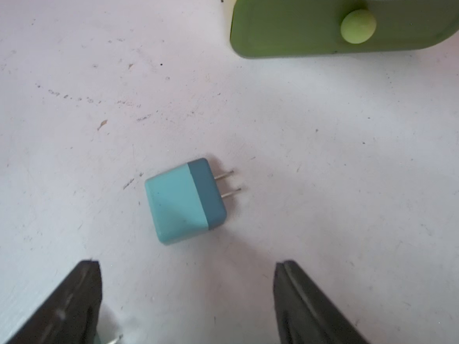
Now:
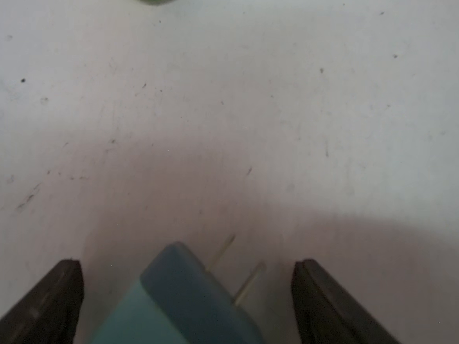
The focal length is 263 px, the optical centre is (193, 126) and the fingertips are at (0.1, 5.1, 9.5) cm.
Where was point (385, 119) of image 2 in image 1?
[339, 170]
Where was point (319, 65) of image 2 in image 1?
[316, 127]
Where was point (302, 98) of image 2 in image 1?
[298, 138]
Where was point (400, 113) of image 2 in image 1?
[349, 171]
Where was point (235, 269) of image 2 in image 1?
[227, 186]
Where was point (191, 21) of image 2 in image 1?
[258, 74]
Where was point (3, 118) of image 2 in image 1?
[145, 77]
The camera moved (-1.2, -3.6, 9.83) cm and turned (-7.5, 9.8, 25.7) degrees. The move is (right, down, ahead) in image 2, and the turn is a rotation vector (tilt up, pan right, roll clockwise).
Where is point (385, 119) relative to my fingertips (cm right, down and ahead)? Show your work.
Match in image 1: (339, 170)
Lens distortion: small
Corrected for the turn = (339, 170) rotated by (7.5, -9.8, -25.7) degrees = (283, 81)
Disparity in x = 283 - 385 = -102 px
Pixels from centre = 283 - 193 = 90 px
Depth = (focal length · move right - pixels from centre · move ahead) / disparity = (263 · (-1.2) - 90 · 9.83) / (-102) = (-315.6 - 884.7) / (-102) = -1200.3 / (-102) = 11.8 cm
Right of the camera = (x - centre x) · depth / focal length = (385 - 193) · 11.8 / 263 = 8.6 cm
Down from the camera = (y - centre y) · depth / focal length = (119 - 126) · 11.8 / 263 = -0.3 cm
From the fingertips = (right, down, depth) - fingertips = (8.6, -0.3, 11.8) - (0.1, 5.1, 9.5) = (8.5, -5.4, 2.3) cm
If I closed now, would that point be between the fingertips? no
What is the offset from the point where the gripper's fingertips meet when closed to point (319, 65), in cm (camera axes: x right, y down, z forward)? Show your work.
Match in image 1: (316, 127)
Lens distortion: small
Corrected for the turn = (316, 127) rotated by (7.5, -9.8, -25.7) degrees = (249, 53)
Disparity in x = 249 - 319 = -70 px
Pixels from centre = 249 - 193 = 56 px
Depth = (focal length · move right - pixels from centre · move ahead) / disparity = (263 · (-1.2) - 56 · 9.83) / (-70) = (-315.6 - 550.48) / (-70) = -866.08 / (-70) = 12.4 cm
Right of the camera ≈ 6.0 cm
Down from the camera ≈ -2.7 cm
From the fingertips = (right, down, depth) - fingertips = (6.0, -2.7, 12.4) - (0.1, 5.1, 9.5) = (5.9, -7.8, 2.9) cm
If I closed now, would that point be between the fingertips? no
